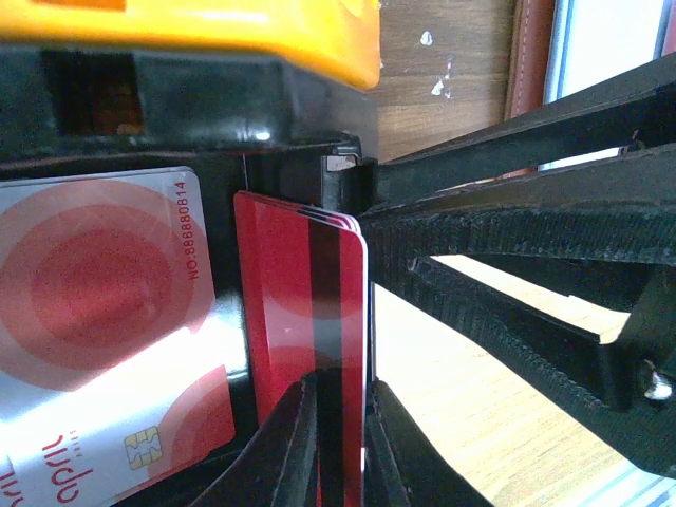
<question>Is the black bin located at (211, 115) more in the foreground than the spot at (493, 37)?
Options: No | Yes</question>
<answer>Yes</answer>
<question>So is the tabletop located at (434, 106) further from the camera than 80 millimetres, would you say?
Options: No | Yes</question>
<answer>Yes</answer>
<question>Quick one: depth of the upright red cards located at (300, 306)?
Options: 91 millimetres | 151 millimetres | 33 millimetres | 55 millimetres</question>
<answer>91 millimetres</answer>
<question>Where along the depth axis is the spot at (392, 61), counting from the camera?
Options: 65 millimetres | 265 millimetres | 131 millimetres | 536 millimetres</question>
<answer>131 millimetres</answer>
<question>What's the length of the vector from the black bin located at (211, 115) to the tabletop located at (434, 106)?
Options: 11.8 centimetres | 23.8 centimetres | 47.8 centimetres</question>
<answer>11.8 centimetres</answer>
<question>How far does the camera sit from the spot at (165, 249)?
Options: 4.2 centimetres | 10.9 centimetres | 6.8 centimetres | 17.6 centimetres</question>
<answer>10.9 centimetres</answer>
